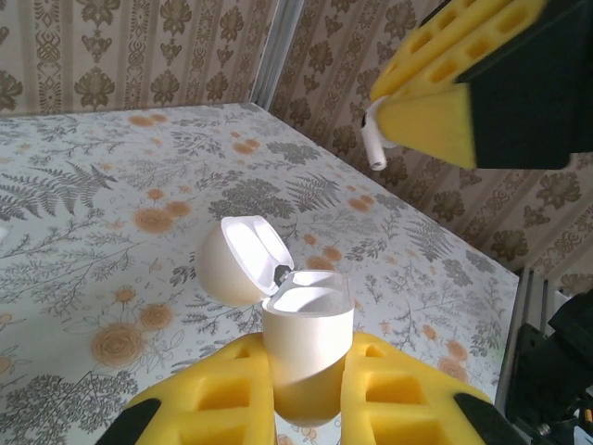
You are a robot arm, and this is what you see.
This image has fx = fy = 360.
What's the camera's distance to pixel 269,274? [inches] Approximately 3in
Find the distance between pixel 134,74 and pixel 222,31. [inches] Approximately 8in
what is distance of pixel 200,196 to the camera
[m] Approximately 0.52m
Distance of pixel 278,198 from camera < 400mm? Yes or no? No
